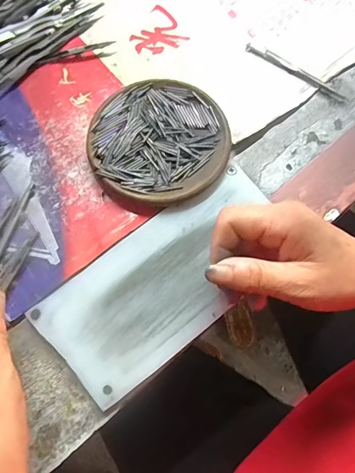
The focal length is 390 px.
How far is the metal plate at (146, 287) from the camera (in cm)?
30.3
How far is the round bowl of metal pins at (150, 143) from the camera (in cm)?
32.9
